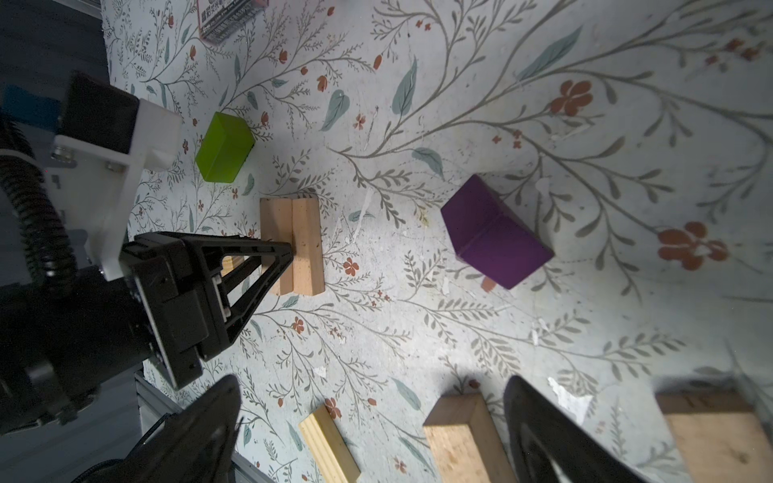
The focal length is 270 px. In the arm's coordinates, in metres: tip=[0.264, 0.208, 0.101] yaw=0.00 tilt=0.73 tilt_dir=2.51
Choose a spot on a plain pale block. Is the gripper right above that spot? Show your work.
Plain pale block: pixel (463, 436)
Going straight down, the gripper lands at: (455, 314)
Error right in the image ≈ 0.013 m
Error up in the image ≈ -0.054 m
Image right, in the arm's axes = (cos(yaw), sin(yaw)) = (cos(0.00), sin(0.00)) = (1.000, 0.000)
Image up, in the arm's axes = (-sin(yaw), cos(yaw)) = (0.000, 1.000)
Move = error right * image right + error up * image up = 0.013 * (1.000, 0.000) + (-0.054) * (0.000, 1.000) = (0.013, -0.054) m
Goal = tip + move = (0.264, 0.208) + (0.013, -0.054) = (0.277, 0.154) m
Length of the move = sqrt(0.013^2 + (-0.054)^2) = 0.056 m
Lined up (within 0.02 m)? 0.056 >= 0.02, so no
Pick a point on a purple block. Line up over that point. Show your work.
Purple block: pixel (492, 240)
Going straight down, the gripper lands at: (455, 314)
Error right in the image ≈ 0.026 m
Error up in the image ≈ 0.046 m
Image right, in the arm's axes = (cos(yaw), sin(yaw)) = (cos(0.00), sin(0.00)) = (1.000, 0.000)
Image up, in the arm's axes = (-sin(yaw), cos(yaw)) = (0.000, 1.000)
Move = error right * image right + error up * image up = 0.026 * (1.000, 0.000) + 0.046 * (0.000, 1.000) = (0.026, 0.046) m
Goal = tip + move = (0.264, 0.208) + (0.026, 0.046) = (0.290, 0.254) m
Length of the move = sqrt(0.026^2 + 0.046^2) = 0.053 m
Already lined up (within 0.02 m)? 0.053 >= 0.02, so no
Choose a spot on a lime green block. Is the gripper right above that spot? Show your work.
Lime green block: pixel (229, 141)
Going straight down, the gripper lands at: (455, 314)
Error right in the image ≈ -0.205 m
Error up in the image ≈ 0.123 m
Image right, in the arm's axes = (cos(yaw), sin(yaw)) = (cos(0.00), sin(0.00)) = (1.000, 0.000)
Image up, in the arm's axes = (-sin(yaw), cos(yaw)) = (0.000, 1.000)
Move = error right * image right + error up * image up = -0.205 * (1.000, 0.000) + 0.123 * (0.000, 1.000) = (-0.205, 0.123) m
Goal = tip + move = (0.264, 0.208) + (-0.205, 0.123) = (0.059, 0.331) m
Length of the move = sqrt((-0.205)^2 + 0.123^2) = 0.239 m
Lined up (within 0.02 m)? 0.239 >= 0.02, so no
